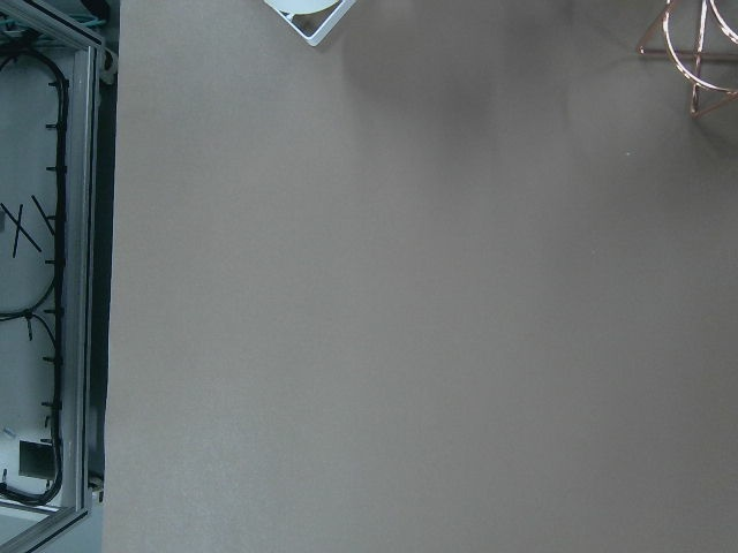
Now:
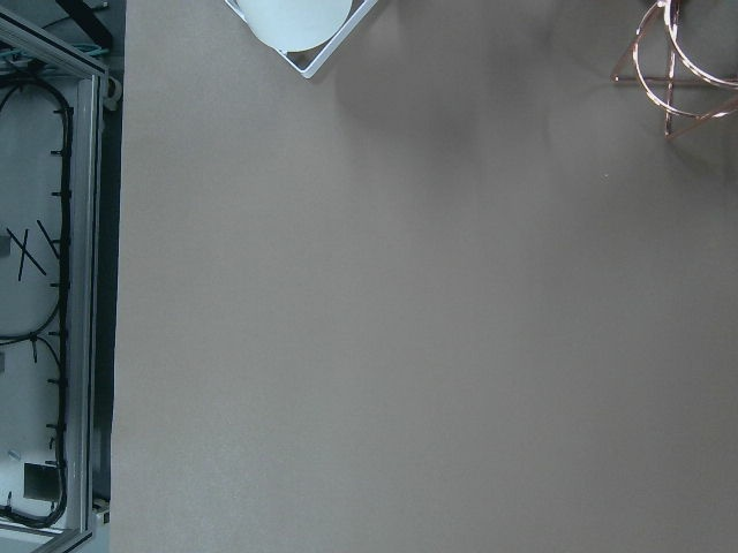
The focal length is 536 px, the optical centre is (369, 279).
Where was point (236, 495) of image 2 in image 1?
[234, 481]
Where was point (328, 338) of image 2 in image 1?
[331, 320]
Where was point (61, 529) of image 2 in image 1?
[57, 507]
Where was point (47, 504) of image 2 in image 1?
[43, 482]
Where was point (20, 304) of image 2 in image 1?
[14, 281]
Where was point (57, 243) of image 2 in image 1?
[52, 219]
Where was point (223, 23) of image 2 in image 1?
out of view
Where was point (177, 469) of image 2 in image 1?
[173, 453]
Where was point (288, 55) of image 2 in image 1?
[294, 20]
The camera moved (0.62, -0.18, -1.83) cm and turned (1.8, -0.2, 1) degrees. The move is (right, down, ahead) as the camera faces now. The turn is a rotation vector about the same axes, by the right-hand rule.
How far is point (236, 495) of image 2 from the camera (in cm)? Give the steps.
Same point in image 1: (234, 481)
Lens distortion: small
Without the rotation = (234, 481) rotated by (-1.8, 0.2, -1) degrees = (238, 503)
Disparity in y = 503 − 495 = 8 px, too small to triangulate
Depth by eye ≈ 44.3 cm
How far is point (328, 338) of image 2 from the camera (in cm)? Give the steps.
Same point in image 1: (331, 320)
Lens distortion: small
Without the rotation = (331, 320) rotated by (-1.8, 0.2, -1) degrees = (334, 338)
Disparity in x = 334 − 328 = 6 px, too small to triangulate
Depth by eye ≈ 42.9 cm
